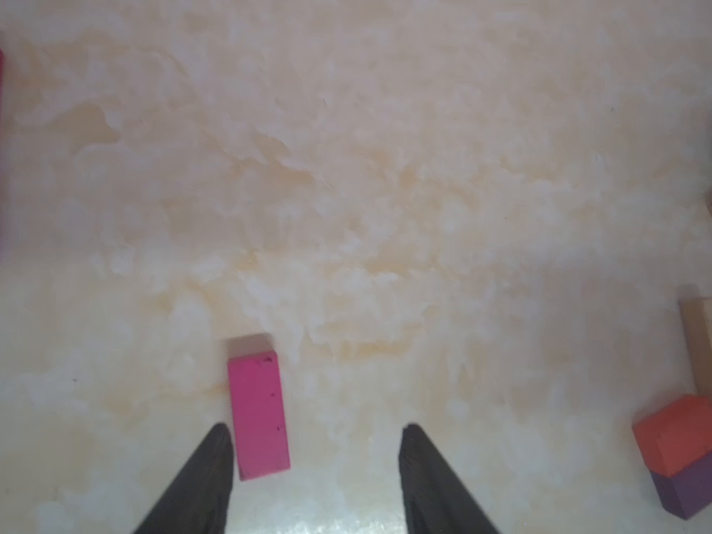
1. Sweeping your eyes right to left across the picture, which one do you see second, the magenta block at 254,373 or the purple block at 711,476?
The magenta block
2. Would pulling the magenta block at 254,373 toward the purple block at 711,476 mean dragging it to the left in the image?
No
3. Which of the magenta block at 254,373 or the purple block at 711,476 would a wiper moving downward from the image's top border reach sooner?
The magenta block
